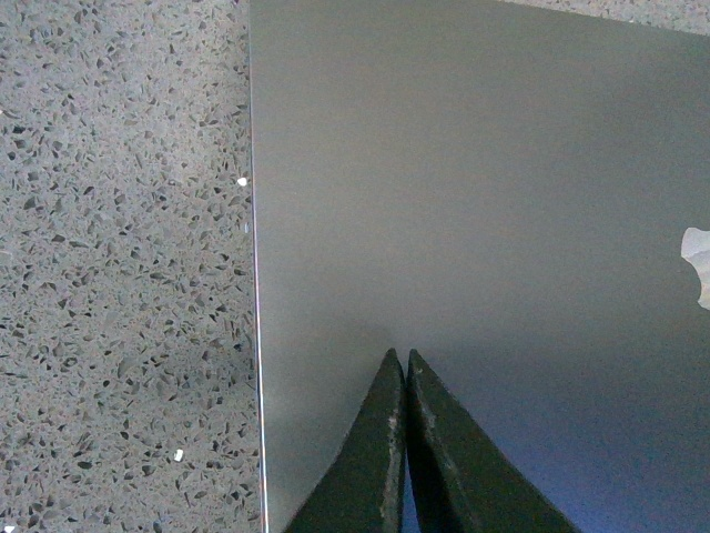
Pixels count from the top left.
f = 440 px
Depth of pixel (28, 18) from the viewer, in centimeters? 12.5 centimeters
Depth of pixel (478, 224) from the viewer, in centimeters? 11.6 centimeters
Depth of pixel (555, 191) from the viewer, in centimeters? 12.5 centimeters
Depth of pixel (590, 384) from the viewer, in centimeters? 11.1 centimeters
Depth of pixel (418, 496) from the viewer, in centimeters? 8.1 centimeters
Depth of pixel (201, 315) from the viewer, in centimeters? 12.1 centimeters
